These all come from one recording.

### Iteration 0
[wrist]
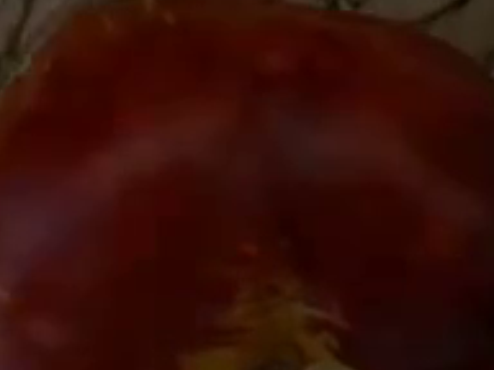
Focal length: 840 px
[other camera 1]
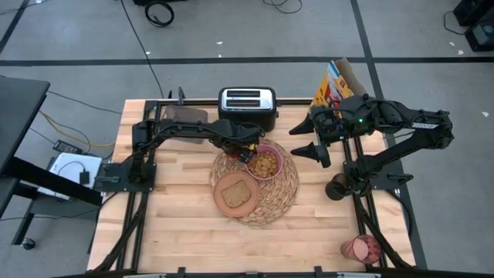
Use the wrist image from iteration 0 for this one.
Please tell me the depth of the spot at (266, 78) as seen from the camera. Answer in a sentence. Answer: The depth of the spot at (266, 78) is 7.0 cm.
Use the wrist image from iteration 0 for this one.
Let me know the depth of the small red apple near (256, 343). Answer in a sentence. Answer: The camera's distance to the small red apple near (256, 343) comes out to 6.8 cm.

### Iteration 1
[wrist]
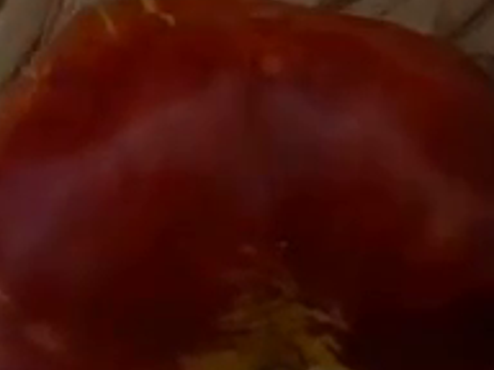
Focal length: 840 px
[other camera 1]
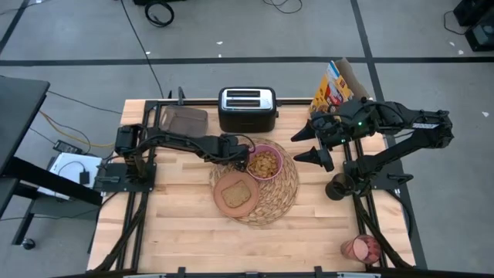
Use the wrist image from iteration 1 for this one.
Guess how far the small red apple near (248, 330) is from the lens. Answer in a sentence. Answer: The distance from the camera to the small red apple near (248, 330) is 6.8 cm.
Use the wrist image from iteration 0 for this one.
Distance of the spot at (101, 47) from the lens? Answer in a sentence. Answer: The spot at (101, 47) appears at a camera distance of 7.3 cm.
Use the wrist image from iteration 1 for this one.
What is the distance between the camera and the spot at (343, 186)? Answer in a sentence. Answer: The camera's distance to the spot at (343, 186) comes out to 6.7 cm.
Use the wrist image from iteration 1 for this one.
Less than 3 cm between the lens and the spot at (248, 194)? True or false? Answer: false
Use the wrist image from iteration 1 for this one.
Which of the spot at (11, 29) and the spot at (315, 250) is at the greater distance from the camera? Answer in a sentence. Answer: Comparing how far the spot at (11, 29) and the spot at (315, 250) are from the camera, the farther is the spot at (11, 29).
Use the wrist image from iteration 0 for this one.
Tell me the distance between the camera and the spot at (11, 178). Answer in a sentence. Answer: In camera coordinates, the spot at (11, 178) has a depth of 6.9 cm.
